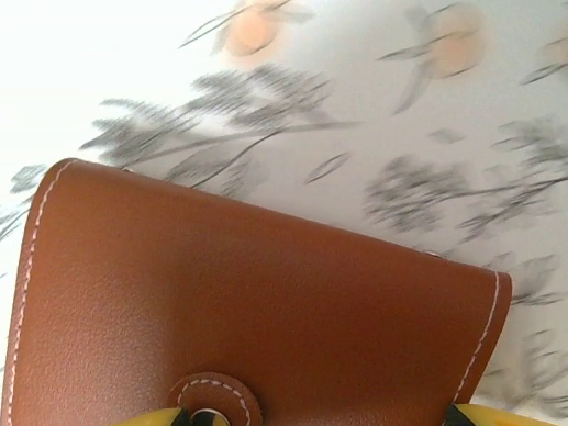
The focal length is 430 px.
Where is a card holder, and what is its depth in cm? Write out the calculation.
Position in the image: (257, 307)
Opposite edges: (13, 306), (442, 422)
Apparent size = sqrt((442 - 13)^2 + (422 - 306)^2) = 444 px
Actual size: about 10.0 cm
Distance = focal length * actual size / apparent size = 430 * 10.0 / 444 = 9.7 cm
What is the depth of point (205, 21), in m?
0.11
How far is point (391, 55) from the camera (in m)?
0.10
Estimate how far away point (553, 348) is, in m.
0.10
